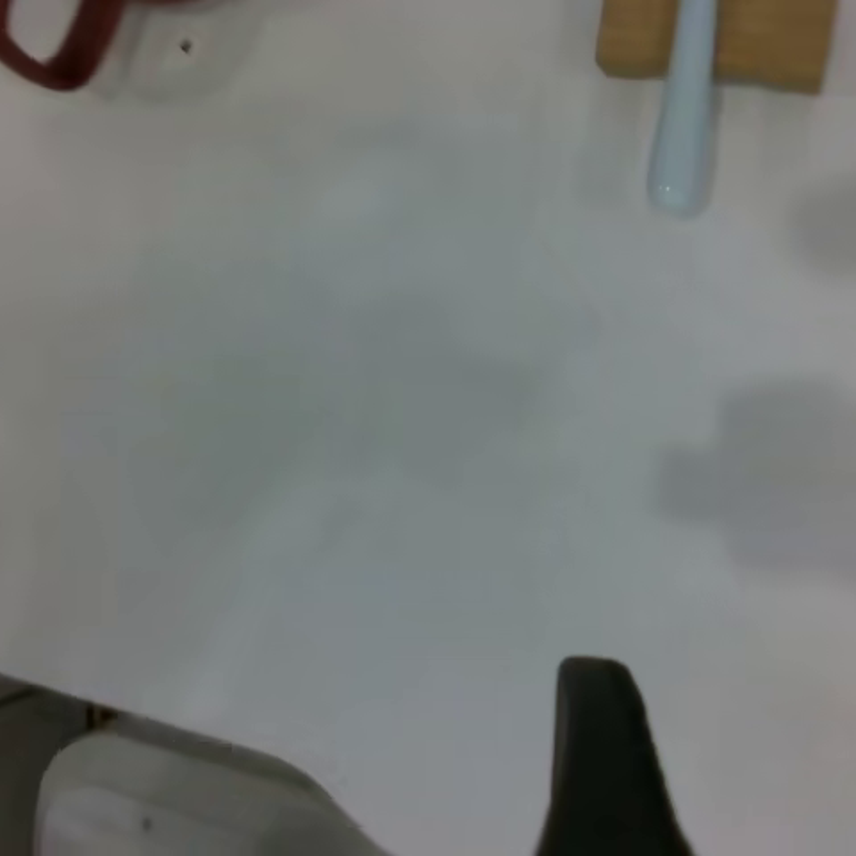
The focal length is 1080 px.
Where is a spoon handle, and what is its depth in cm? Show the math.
Pixel: (687, 125)
Endpoints: (662, 104), (715, 110)
Span in the image = sqrt((715 - 662)**2 + (110 - 104)**2) = 53 px
Real span ~ 1.6 cm
Depth = focal length * real span / span in the image = 1080 * 1.6 / 53 = 32.6 cm
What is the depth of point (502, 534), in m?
0.369
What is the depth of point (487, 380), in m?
0.367
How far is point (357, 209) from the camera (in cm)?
37.7
